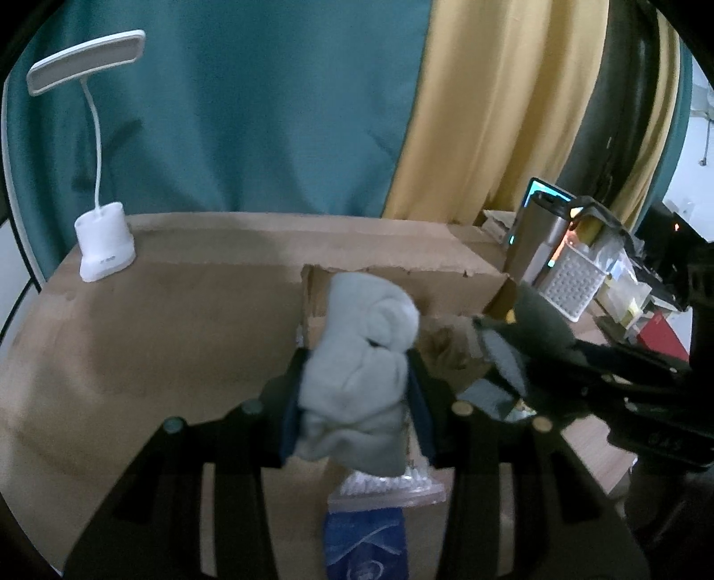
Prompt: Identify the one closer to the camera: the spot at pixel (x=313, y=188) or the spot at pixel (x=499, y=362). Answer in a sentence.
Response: In the depth comparison of the spot at pixel (x=313, y=188) and the spot at pixel (x=499, y=362), the closer one is the spot at pixel (x=499, y=362).

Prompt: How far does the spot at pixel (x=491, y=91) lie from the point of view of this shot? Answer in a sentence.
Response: The camera sees the spot at pixel (x=491, y=91) at a depth of 0.338 m.

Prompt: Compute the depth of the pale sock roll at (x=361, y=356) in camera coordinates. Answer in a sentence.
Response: Along the camera's viewing axis, the pale sock roll at (x=361, y=356) is 0.104 m out.

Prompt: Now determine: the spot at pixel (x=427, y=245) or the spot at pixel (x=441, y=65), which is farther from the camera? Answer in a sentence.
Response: From the camera's viewpoint, the farther of the spot at pixel (x=427, y=245) and the spot at pixel (x=441, y=65) is the spot at pixel (x=427, y=245).

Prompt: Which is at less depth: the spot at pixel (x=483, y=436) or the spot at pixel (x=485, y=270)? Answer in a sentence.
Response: Comparing the spot at pixel (x=483, y=436) and the spot at pixel (x=485, y=270), the smaller distance from the camera belongs to the spot at pixel (x=483, y=436).

